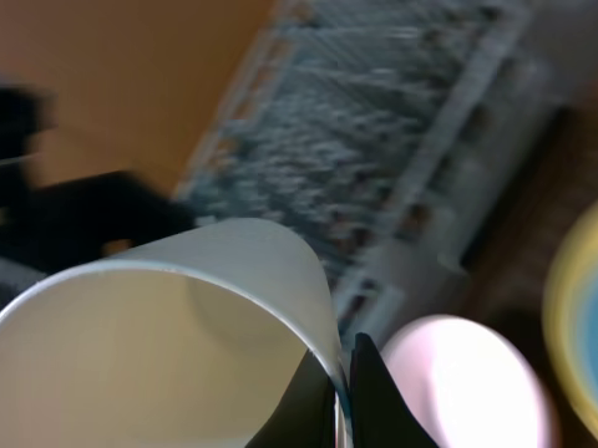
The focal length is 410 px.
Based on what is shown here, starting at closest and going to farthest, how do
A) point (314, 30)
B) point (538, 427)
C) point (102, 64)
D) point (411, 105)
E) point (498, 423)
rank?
point (538, 427) < point (498, 423) < point (411, 105) < point (314, 30) < point (102, 64)

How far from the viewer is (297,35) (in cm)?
65.0

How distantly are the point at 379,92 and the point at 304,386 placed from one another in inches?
18.16

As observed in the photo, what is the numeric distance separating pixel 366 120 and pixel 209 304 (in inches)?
15.49

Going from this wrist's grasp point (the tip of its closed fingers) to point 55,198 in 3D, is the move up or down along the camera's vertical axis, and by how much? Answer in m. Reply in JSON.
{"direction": "up", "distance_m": 0.049}

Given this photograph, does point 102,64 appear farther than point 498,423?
Yes

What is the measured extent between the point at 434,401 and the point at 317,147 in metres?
0.362

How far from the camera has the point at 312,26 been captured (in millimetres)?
639

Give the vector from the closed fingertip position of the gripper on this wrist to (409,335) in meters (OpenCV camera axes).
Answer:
(0.071, 0.046, 0.190)

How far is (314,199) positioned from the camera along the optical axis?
1.705 ft

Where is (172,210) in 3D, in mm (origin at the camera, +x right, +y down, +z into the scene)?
(-76, -8, 254)

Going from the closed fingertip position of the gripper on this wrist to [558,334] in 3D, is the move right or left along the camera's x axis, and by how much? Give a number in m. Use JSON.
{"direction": "right", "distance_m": 0.151}

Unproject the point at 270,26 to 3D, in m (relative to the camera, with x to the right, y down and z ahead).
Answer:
(-0.045, -0.323, 0.662)

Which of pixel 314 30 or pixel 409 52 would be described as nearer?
pixel 409 52

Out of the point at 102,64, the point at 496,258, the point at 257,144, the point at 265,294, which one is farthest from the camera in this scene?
the point at 102,64

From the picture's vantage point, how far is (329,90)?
57.6 cm

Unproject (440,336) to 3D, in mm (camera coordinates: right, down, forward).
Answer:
(100, 80, 278)

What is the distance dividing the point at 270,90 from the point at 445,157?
47.3 centimetres

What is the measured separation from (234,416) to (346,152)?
0.405 meters

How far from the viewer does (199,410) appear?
0.128m

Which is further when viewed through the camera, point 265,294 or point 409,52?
point 409,52

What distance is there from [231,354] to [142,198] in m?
0.152

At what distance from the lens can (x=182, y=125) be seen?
0.871 metres

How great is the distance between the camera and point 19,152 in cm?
23.5

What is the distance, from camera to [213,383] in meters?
0.134

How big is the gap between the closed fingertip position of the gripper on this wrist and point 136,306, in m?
0.066

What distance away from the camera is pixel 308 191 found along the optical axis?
537 millimetres
